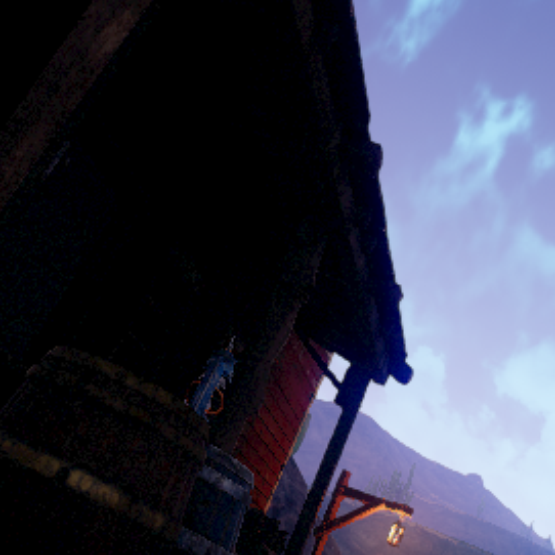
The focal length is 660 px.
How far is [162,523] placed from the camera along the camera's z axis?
1908 millimetres

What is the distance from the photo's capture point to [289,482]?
3238 cm

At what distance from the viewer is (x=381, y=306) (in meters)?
7.12

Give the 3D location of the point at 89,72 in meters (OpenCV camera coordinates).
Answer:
(-0.78, -0.84, 2.69)

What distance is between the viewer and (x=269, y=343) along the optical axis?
5.26 metres

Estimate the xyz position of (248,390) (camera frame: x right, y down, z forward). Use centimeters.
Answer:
(-23, 89, 510)

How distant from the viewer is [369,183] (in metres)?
5.28

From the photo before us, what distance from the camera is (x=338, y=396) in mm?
8239

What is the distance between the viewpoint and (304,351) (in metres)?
11.4

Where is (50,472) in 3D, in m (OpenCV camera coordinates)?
(-0.62, 0.53, 1.76)

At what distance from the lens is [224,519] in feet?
8.02

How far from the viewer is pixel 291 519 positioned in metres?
31.1
